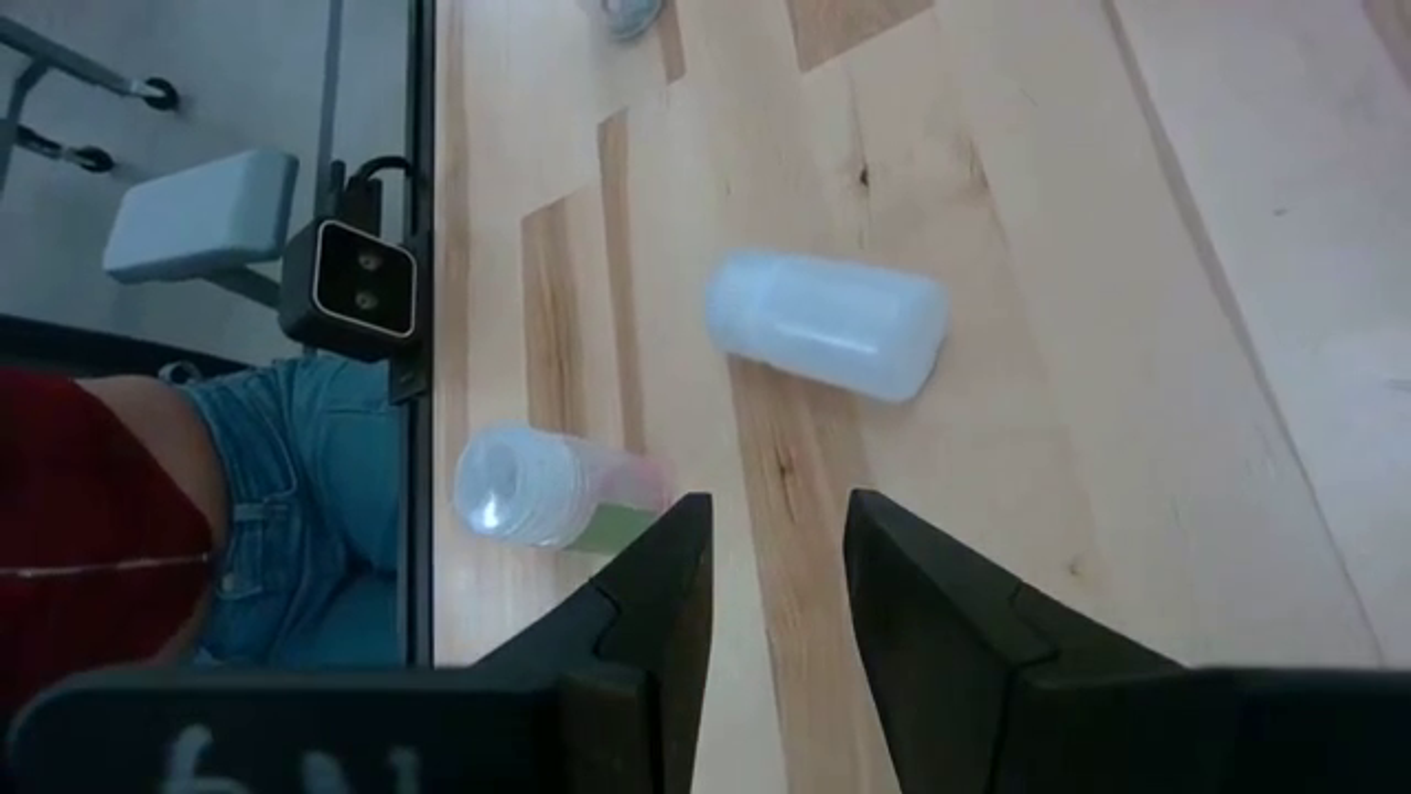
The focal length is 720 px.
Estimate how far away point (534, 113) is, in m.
0.315
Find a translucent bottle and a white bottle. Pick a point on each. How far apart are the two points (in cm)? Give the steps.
Translucent bottle: at (556, 492), depth ≈ 19.1 cm
White bottle: at (841, 320), depth ≈ 18.4 cm
Gap in the image plane ≈ 8.7 cm
Depth gap = 19.1 − 18.4 = 0.7 cm
Distance = √(gap in the image plane² + depth gap²) = √(8.7² + 0.7²) = 8.7 cm
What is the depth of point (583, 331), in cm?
26.9
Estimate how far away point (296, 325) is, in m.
0.275
